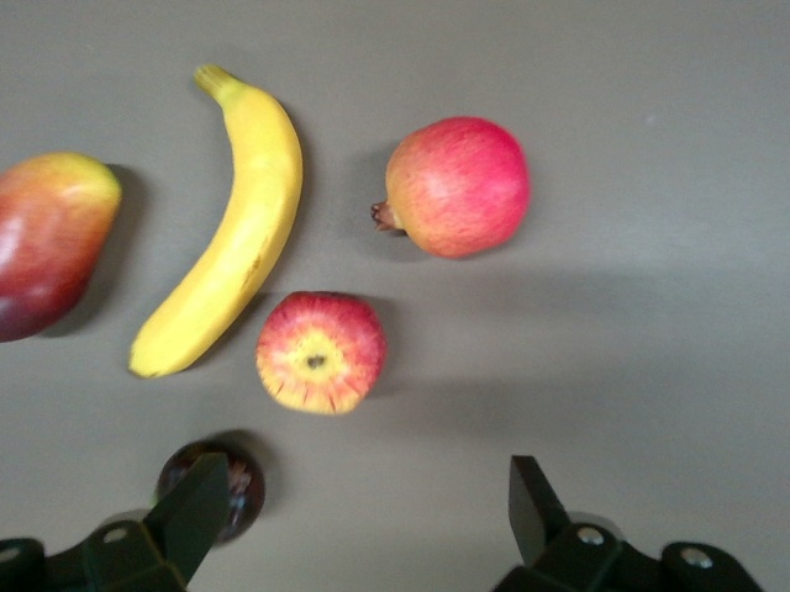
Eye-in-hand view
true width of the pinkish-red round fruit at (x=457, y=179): 7.4 centimeters
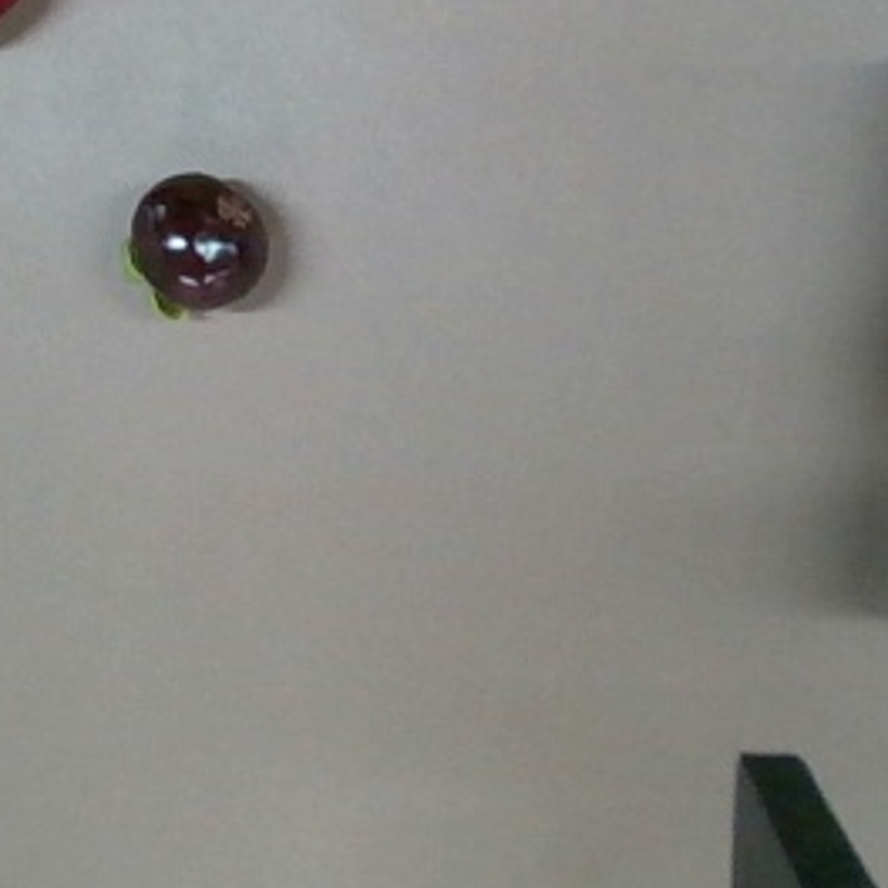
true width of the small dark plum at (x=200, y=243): 6.1 centimeters
